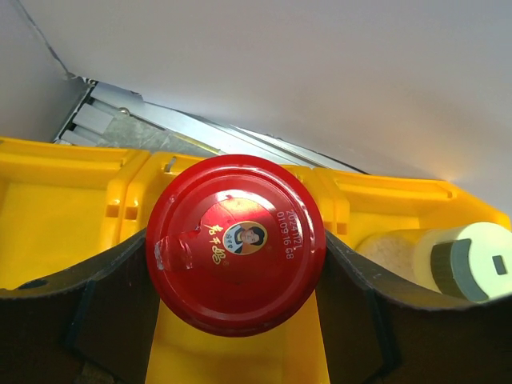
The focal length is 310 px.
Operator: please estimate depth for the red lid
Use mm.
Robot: approximately 106 millimetres
